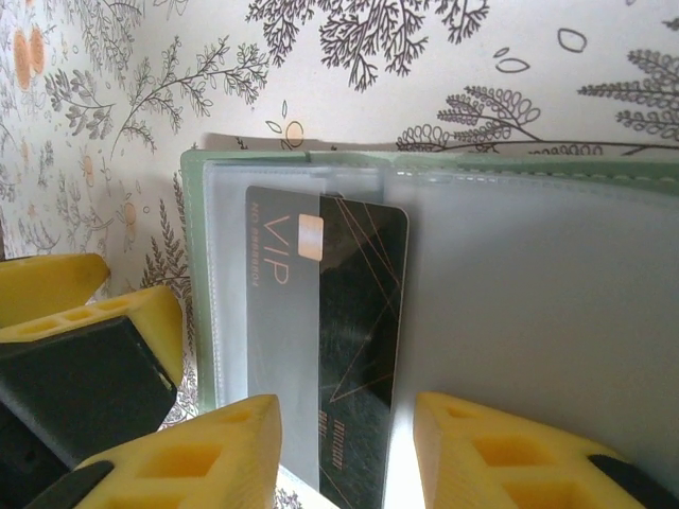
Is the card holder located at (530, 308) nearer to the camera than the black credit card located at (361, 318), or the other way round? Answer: The card holder.
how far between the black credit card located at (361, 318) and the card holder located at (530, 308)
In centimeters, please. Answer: 4 centimeters.
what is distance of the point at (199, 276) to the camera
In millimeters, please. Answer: 156 millimeters.
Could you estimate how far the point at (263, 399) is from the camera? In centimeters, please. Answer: 9 centimeters.
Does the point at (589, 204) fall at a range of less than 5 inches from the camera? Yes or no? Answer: Yes.
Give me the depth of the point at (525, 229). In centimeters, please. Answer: 8 centimeters.
